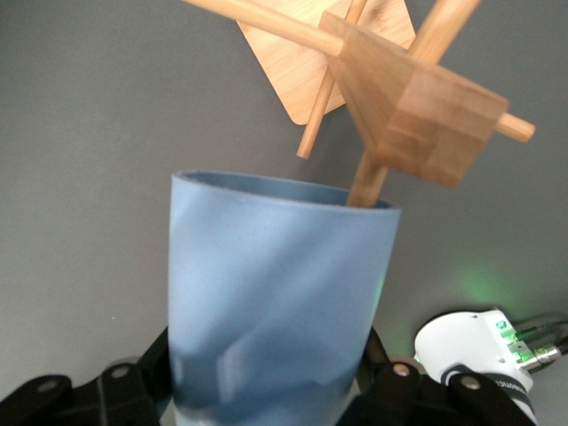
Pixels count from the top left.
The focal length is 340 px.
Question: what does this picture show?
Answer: A wrist camera view of a light blue cup between black gripper fingers, with wooden rods and blocks above it and a white device off to the right.

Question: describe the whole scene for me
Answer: A light blue cup sits between two black gripper fingers, with a piece of wood coming down to its rim. Above it are wooden parts, including a chunky block with rods through it and a flat board with rounded corners. The background is plain grey, and a white device with cables and a green glow is at the lower right.

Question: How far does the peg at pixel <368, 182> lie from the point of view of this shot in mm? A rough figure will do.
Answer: 106 mm

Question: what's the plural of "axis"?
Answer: The plural of "axis" is "axes".

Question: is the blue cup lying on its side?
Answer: No, it's upright in the view with its open rim at the top.

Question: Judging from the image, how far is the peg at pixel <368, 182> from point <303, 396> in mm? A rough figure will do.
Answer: 67 mm

